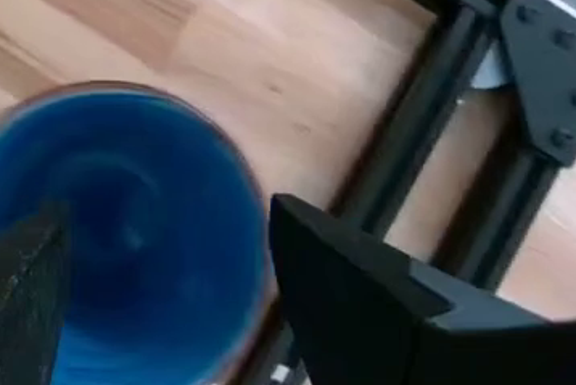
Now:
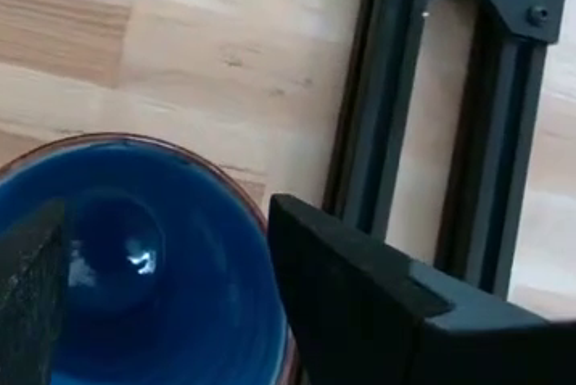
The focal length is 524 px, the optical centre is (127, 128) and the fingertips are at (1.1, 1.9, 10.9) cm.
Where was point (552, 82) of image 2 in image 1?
[554, 205]
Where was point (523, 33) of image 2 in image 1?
[544, 148]
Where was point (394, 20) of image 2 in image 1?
[430, 98]
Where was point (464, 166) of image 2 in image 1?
[448, 251]
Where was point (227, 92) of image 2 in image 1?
[258, 112]
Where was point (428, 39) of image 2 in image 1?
[454, 125]
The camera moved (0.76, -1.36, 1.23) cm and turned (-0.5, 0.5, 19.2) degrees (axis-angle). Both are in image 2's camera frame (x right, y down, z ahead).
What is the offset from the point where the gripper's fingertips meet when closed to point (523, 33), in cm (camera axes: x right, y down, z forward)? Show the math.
Same point in image 1: (544, 148)
Lens distortion: small
Without the rotation = (544, 148) rotated by (0.5, -0.5, -19.2) degrees = (520, 7)
Disparity in y = 7 − 33 = -26 px
Pixels from centre = 7 − 128 = -121 px
Depth = (focal length × move down − pixels from centre × move ahead) / disparity = (524 × (-1.36) − (-121) × 1.23) / (-26) = (-712.64 − (-148.83)) / (-26) = -563.81 / (-26) = 21.7 cm
Right of the camera ≈ 16.6 cm
Down from the camera ≈ -4.0 cm
Offset = (right, down, depth) − fingertips = (16.6, -4.0, 21.7) − (1.1, 1.9, 10.9) = (15.5, -5.9, 10.8) cm
Between the fingers? no
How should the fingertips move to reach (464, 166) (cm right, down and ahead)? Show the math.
Same point in image 1: (448, 251)
Lens distortion: small
Without the rotation = (448, 251) rotated by (0.5, -0.5, -19.2) degrees = (463, 135)
Disparity in y = 135 − 166 = -31 px
Pixels from centre = 135 − 128 = 7 px
Depth = (focal length × move down − pixels from centre × move ahead) / disparity = (524 × (-1.36) − 7 × 1.23) / (-31) = (-712.64 − 8.61) / (-31) = -721.25 / (-31) = 23.3 cm
Right of the camera = (x − centre x) × depth / focal length = (464 − 127) × 23.3 / 524 = 15.0 cm
Down from the camera = (y − centre y) × depth / focal length = (166 − 128) × 23.3 / 524 = 1.7 cm
Offset = (right, down, depth) − fingertips = (15.0, 1.7, 23.3) − (1.1, 1.9, 10.9) = (13.9, -0.2, 12.4) cm
Between the fingers? no
